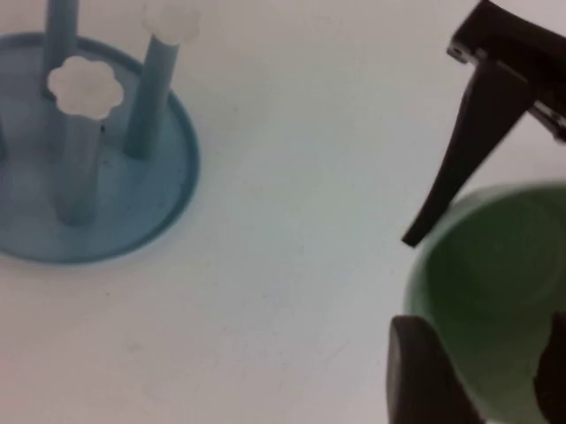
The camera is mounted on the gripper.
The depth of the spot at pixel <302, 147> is 18.2 inches.
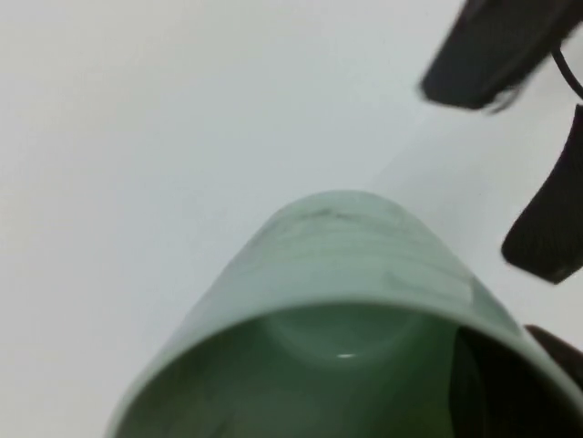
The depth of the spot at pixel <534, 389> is 3.4 inches.
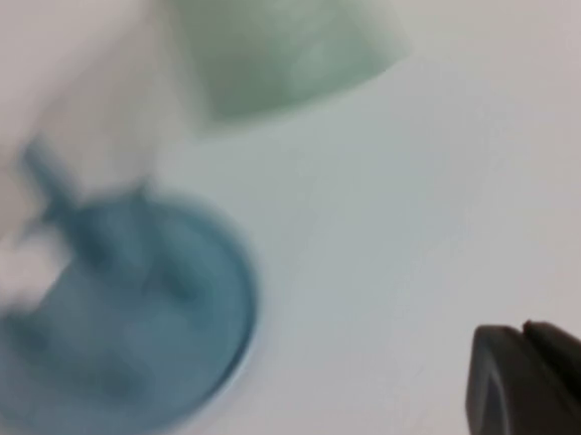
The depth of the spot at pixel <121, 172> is 17.8 inches.
